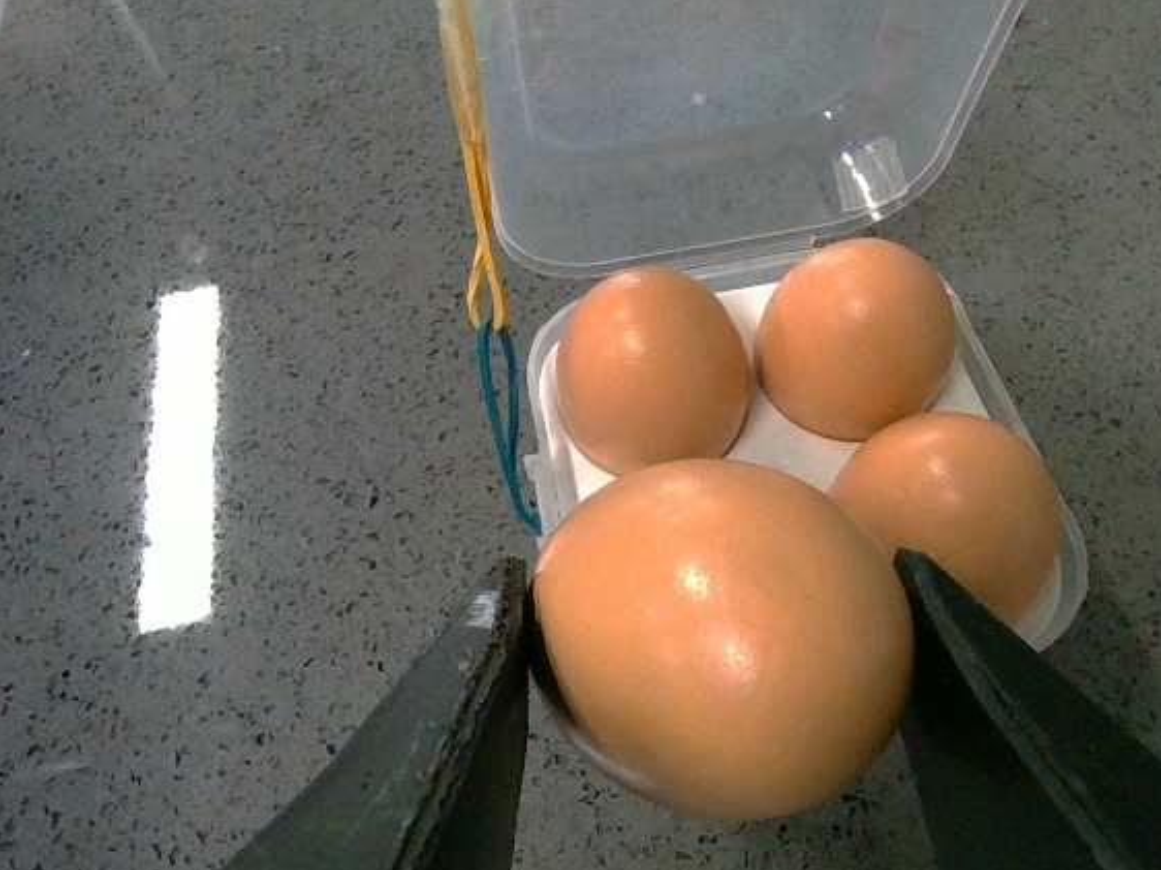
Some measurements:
<question>Which side should I shove the box at <1069, 585> from, right or left, so it slides out of the frame across the more distant side edge?
A. left
B. right</question>
<answer>B. right</answer>
<question>If a hook dragged the box at <1069, 585> horizontally until it reached the nearer side edge of the picture, would it move right or left?
A. right
B. left</question>
<answer>A. right</answer>
